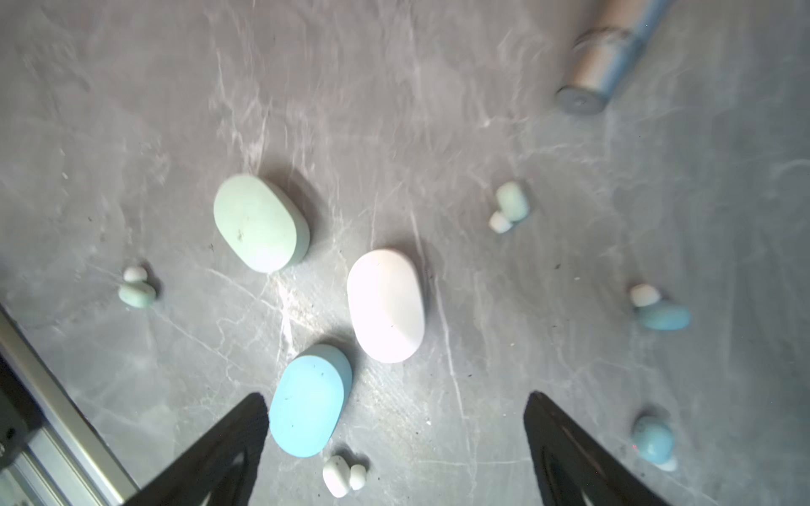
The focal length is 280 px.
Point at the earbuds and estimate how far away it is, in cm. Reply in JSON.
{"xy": [511, 203], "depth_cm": 15.6}
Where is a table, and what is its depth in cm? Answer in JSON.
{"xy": [131, 110], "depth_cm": 20.2}
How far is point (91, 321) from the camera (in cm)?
21.2
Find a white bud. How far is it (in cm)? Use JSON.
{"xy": [336, 475], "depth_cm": 17.6}
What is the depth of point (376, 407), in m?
0.18
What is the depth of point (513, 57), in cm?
16.6
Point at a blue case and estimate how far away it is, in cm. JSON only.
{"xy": [309, 401], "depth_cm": 16.3}
